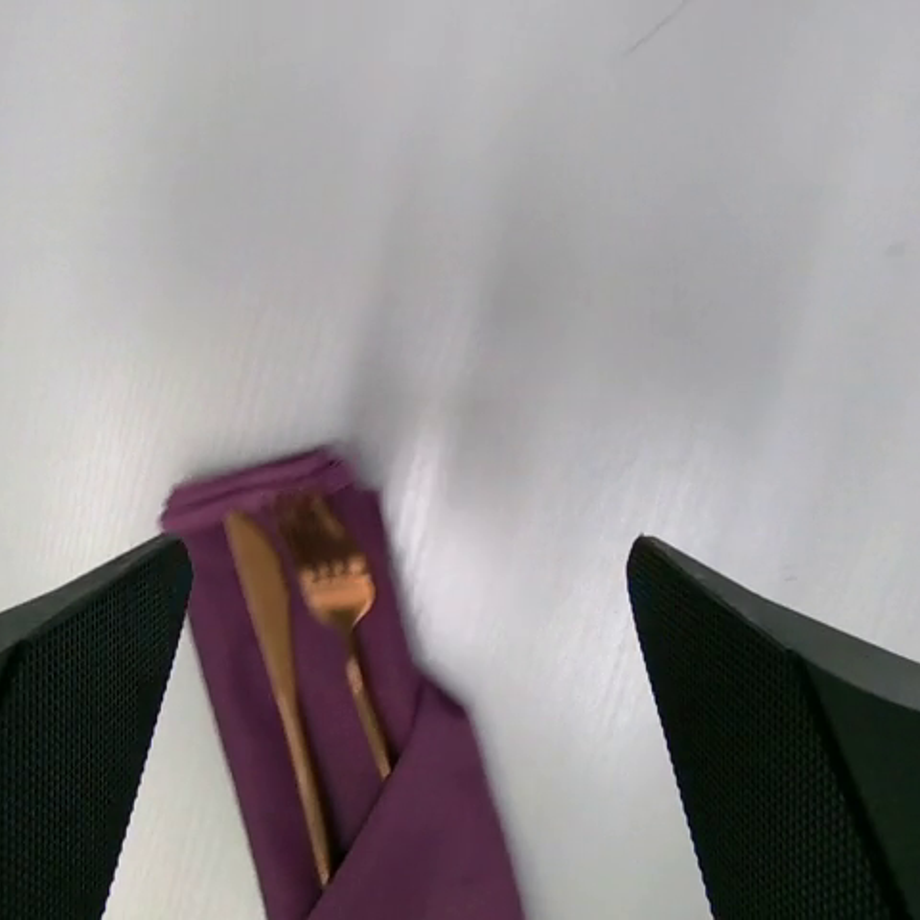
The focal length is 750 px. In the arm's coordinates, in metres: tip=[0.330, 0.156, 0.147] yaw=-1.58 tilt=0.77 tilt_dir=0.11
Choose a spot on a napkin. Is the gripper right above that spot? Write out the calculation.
Napkin: at (420, 853)
Where the gripper would land: (452, 468)
Error right in the image ≈ -0.009 m
Error up in the image ≈ -0.143 m
Image right, in the arm's axes = (cos(yaw), sin(yaw)) = (cos(-1.58), sin(-1.58)) = (-0.009, -1.000)
Image up, in the arm's axes = (-sin(yaw), cos(yaw)) = (1.000, -0.009)
Move = error right · image right + error up · image up = -0.009 · (-0.009, -1.000) + (-0.143) · (1.000, -0.009) = (-0.143, 0.010) m
Goal = tip + move = (0.330, 0.156) + (-0.143, 0.010) = (0.187, 0.166) m
Distance to move = √((-0.143)² + 0.010²) = 0.143 m
Lined up (within 0.02 m)? 0.143 ≥ 0.02, so no
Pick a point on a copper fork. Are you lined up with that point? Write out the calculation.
Copper fork: at (334, 579)
Where the gripper would land: (452, 468)
Error right in the image ≈ -0.043 m
Error up in the image ≈ -0.042 m
Image right, in the arm's axes = (cos(yaw), sin(yaw)) = (cos(-1.58), sin(-1.58)) = (-0.009, -1.000)
Image up, in the arm's axes = (-sin(yaw), cos(yaw)) = (1.000, -0.009)
Move = error right · image right + error up · image up = -0.043 · (-0.009, -1.000) + (-0.042) · (1.000, -0.009) = (-0.042, 0.043) m
Goal = tip + move = (0.330, 0.156) + (-0.042, 0.043) = (0.288, 0.199) m
Distance to move = √((-0.042)² + 0.043²) = 0.060 m
Lined up (within 0.02 m)? 0.060 ≥ 0.02, so no
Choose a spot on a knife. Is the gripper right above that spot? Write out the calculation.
Knife: at (257, 566)
Where the gripper would land: (452, 468)
Error right in the image ≈ -0.072 m
Error up in the image ≈ -0.037 m
Image right, in the arm's axes = (cos(yaw), sin(yaw)) = (cos(-1.58), sin(-1.58)) = (-0.009, -1.000)
Image up, in the arm's axes = (-sin(yaw), cos(yaw)) = (1.000, -0.009)
Move = error right · image right + error up · image up = -0.072 · (-0.009, -1.000) + (-0.037) · (1.000, -0.009) = (-0.036, 0.072) m
Goal = tip + move = (0.330, 0.156) + (-0.036, 0.072) = (0.294, 0.228) m
Distance to move = √((-0.036)² + 0.072²) = 0.080 m
Lined up (within 0.02 m)? 0.080 ≥ 0.02, so no
